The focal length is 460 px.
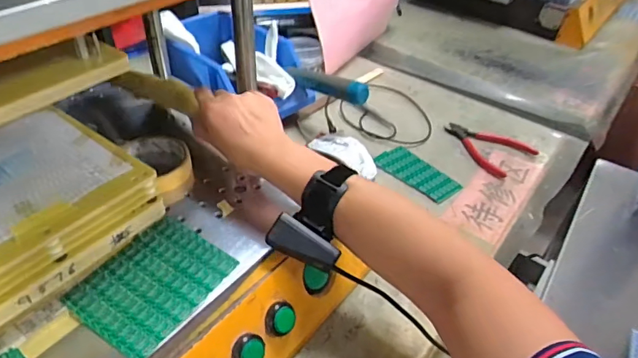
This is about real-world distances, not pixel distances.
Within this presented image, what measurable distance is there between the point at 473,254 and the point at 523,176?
0.39 metres

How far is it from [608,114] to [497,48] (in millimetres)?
272

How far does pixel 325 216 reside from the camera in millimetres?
433

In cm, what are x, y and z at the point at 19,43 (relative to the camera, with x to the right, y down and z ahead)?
(-17.0, -7.7, 26.4)

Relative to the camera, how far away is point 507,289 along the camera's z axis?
1.147ft

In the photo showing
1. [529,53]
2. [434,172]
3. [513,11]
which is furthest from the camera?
[513,11]

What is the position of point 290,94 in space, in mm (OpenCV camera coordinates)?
(-46, -136, 747)

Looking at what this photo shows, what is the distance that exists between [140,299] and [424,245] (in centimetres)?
25.3

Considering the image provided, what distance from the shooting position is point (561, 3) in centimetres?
101.5

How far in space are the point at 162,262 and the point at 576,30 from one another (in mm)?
1049

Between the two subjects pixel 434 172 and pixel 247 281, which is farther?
pixel 434 172

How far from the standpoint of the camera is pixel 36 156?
0.42m

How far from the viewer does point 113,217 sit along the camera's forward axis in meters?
0.40

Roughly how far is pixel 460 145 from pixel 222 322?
0.50 m

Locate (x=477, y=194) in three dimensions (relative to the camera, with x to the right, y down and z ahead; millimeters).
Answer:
(229, 23, 671)

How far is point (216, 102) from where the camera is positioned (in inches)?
18.99

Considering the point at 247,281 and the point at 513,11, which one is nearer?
the point at 247,281

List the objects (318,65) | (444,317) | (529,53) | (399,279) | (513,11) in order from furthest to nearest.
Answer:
1. (513,11)
2. (529,53)
3. (318,65)
4. (399,279)
5. (444,317)

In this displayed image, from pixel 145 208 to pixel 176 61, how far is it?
0.38 metres

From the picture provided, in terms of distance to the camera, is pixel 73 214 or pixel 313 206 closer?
pixel 73 214

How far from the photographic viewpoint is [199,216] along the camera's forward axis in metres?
0.50

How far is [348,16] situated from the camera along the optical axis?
0.86m

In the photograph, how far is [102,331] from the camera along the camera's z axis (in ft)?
1.28
